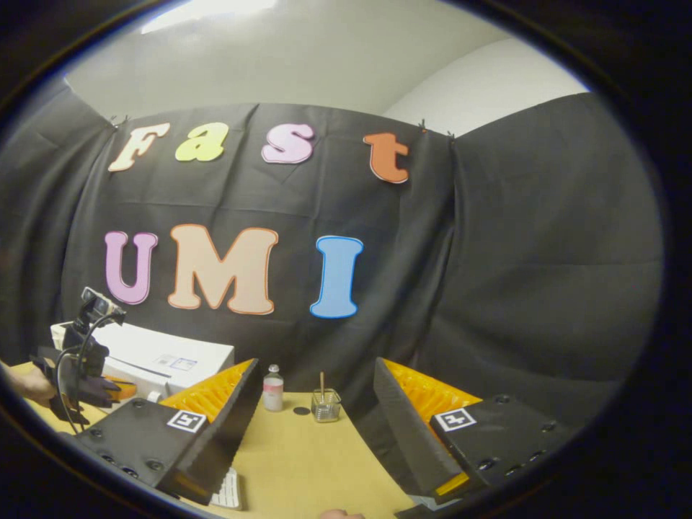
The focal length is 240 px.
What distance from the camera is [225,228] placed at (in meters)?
0.789

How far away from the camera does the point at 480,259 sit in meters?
0.804

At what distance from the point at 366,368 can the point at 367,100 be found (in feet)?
9.404

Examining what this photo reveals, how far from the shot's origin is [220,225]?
2.576 feet

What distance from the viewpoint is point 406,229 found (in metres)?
0.965

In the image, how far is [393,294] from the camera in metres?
0.921

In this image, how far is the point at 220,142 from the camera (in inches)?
32.19

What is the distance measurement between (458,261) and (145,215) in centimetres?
137.1

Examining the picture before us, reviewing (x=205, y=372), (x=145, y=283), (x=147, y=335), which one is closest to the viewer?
(x=205, y=372)

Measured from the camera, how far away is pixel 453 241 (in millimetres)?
967

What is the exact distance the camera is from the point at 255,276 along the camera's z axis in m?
0.797

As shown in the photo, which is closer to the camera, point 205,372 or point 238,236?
point 205,372

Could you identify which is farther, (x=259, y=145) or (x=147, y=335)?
(x=259, y=145)

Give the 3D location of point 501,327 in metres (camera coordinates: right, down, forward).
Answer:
(0.549, 0.258, 0.637)

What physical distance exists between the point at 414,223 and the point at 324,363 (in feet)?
2.513

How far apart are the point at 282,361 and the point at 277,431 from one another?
0.341 m

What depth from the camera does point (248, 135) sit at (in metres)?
0.863

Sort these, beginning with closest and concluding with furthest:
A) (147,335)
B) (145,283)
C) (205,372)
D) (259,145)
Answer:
(205,372)
(147,335)
(145,283)
(259,145)

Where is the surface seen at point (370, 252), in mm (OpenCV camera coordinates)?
(99, -32, 943)

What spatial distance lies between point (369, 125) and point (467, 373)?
1.320 m

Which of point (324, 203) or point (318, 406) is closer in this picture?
point (318, 406)

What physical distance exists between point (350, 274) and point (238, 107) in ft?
3.757

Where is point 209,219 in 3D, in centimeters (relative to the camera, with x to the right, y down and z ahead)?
(-52.7, -18.2, 77.5)
